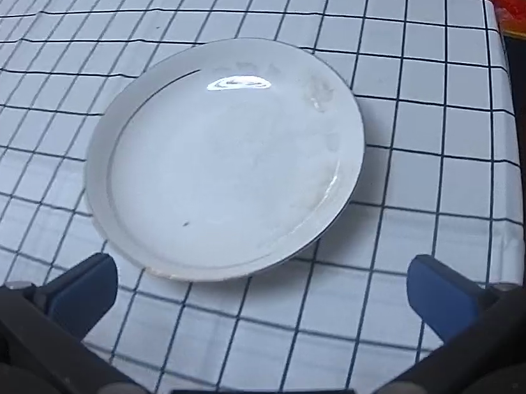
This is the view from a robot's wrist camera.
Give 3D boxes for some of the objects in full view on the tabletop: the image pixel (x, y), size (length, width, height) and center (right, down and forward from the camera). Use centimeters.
1. white plate: [225, 160], [19.7, 19.5, 3.0], [-3.0, -3.0, 34.6] cm

